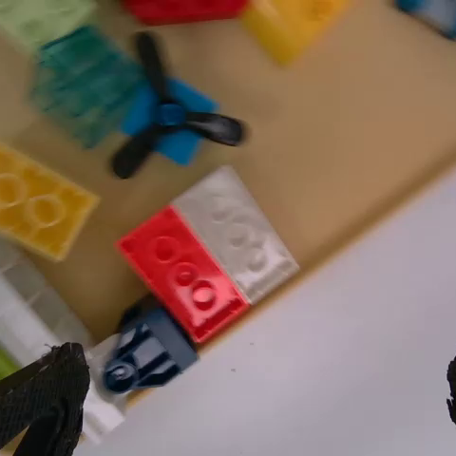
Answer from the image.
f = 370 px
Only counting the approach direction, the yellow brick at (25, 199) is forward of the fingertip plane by 7.4 centimetres.
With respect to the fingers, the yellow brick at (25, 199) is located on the left.
